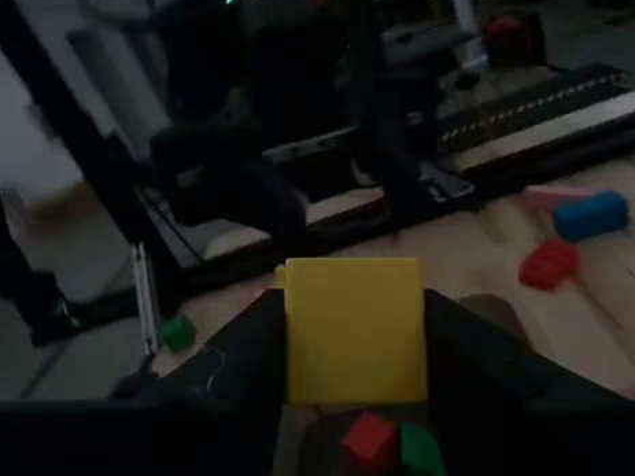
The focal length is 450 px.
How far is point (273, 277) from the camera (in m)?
0.62
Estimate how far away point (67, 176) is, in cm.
506.3
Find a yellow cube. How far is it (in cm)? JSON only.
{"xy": [355, 329], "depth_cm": 9.1}
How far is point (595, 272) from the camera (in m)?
0.40
